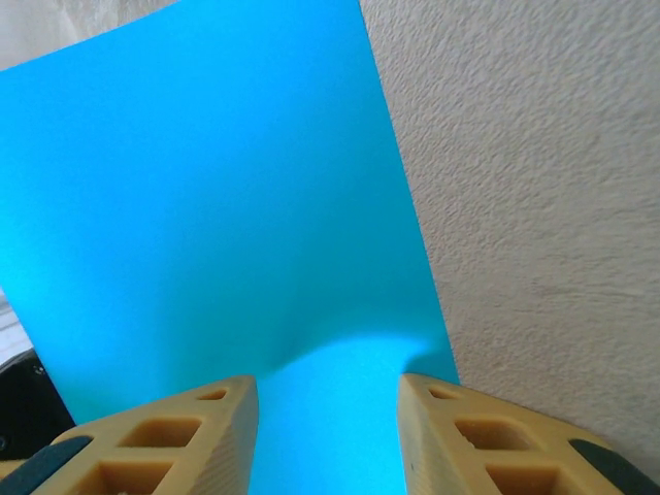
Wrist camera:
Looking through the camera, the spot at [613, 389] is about 6.0 centimeters away.
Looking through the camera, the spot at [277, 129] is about 8.9 centimeters away.
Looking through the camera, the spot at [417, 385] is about 8.3 centimeters away.
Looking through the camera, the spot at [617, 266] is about 5.3 centimeters away.
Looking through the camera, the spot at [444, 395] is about 8.0 centimeters away.
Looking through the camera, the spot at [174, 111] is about 9.8 centimeters away.
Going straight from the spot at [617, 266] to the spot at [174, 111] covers 9.4 centimeters.
